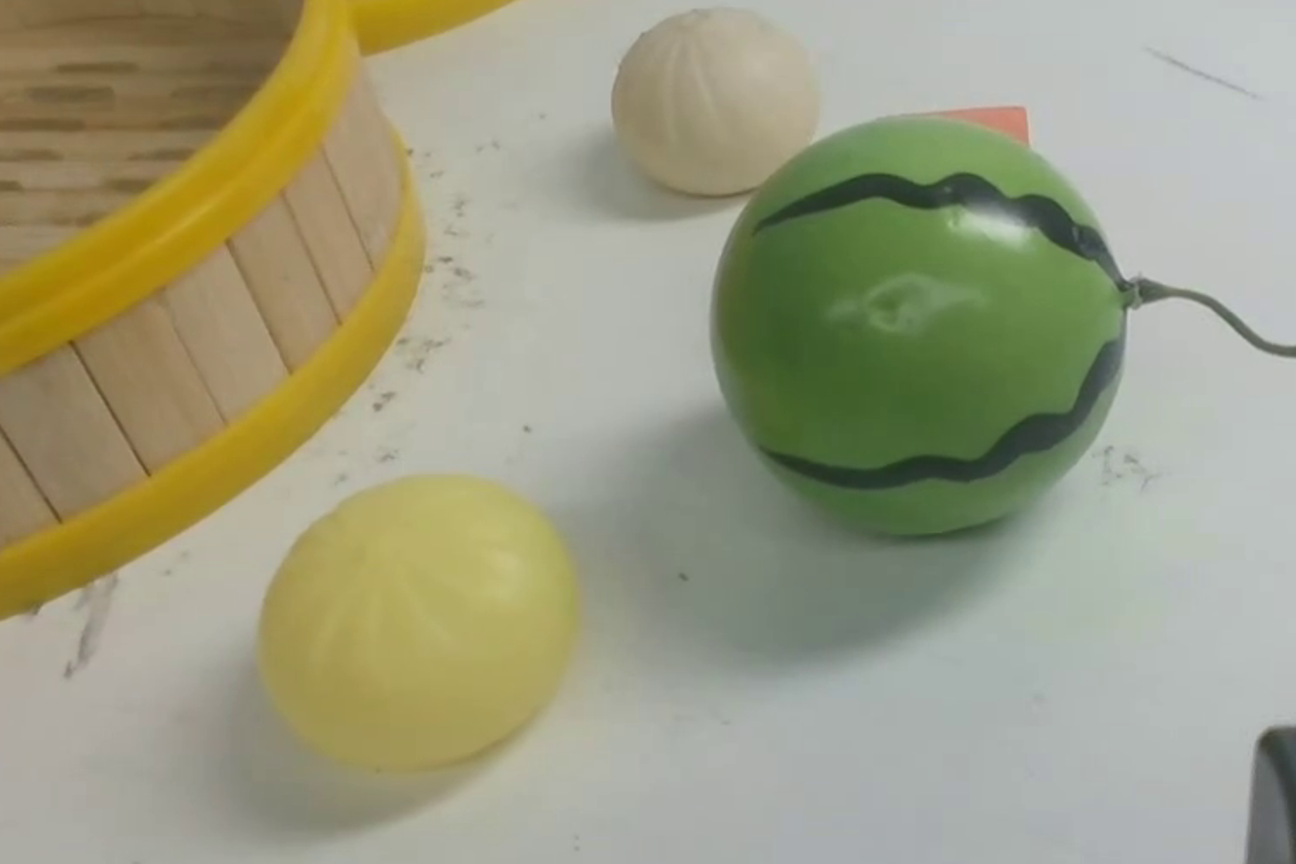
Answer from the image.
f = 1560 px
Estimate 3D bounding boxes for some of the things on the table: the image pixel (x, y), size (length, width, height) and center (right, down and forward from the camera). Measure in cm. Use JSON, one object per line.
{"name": "yellow toy bun", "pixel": [421, 621], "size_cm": [4.9, 3.9, 3.8], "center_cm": [-3.7, 3.7, 28.1]}

